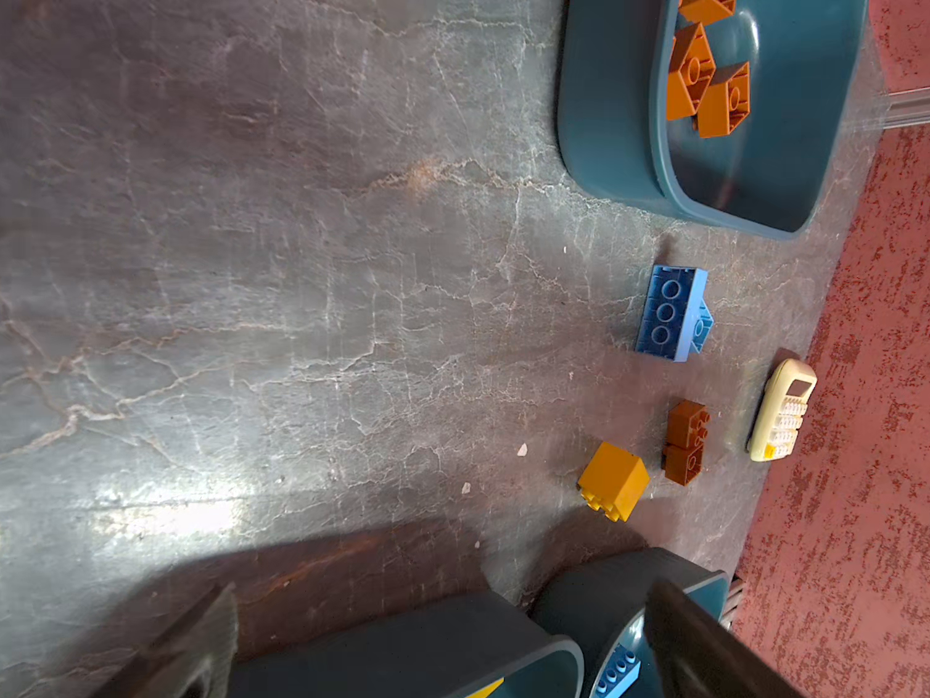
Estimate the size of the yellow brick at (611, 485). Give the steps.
Real size ≈ 4.7 cm
Edge pixels: (597, 510), (630, 453)
Apparent size = √((630 - 597)² + (510 - 453)²) = 66 px
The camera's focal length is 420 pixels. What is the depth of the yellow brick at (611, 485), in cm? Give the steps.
Depth = focal length × real size / apparent size = 420 × 4.7 / 66 = 29.9 cm
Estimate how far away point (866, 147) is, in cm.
55.4
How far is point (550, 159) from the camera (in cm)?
22.8
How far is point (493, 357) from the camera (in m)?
0.237
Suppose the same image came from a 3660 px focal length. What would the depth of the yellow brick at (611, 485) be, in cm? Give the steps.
Depth = focal length × real size / apparent size = 3660 × 4.7 / 66 = 260.6 cm
